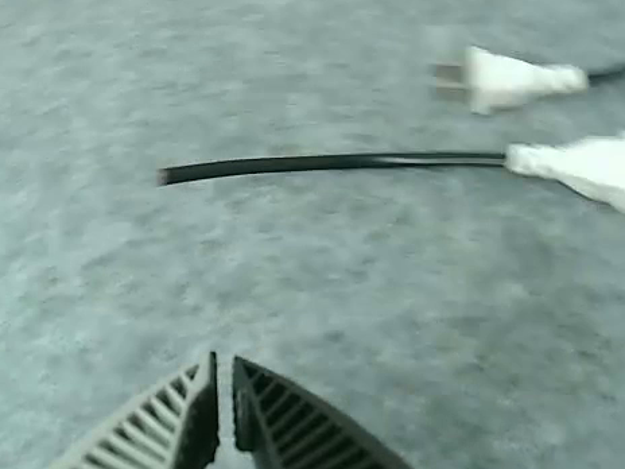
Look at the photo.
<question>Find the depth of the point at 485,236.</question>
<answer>20.3 cm</answer>
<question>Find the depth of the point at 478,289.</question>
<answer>19.2 cm</answer>
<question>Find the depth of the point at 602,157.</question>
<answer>20.1 cm</answer>
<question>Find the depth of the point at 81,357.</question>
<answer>19.0 cm</answer>
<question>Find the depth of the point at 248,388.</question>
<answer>11.5 cm</answer>
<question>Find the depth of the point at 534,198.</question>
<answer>20.9 cm</answer>
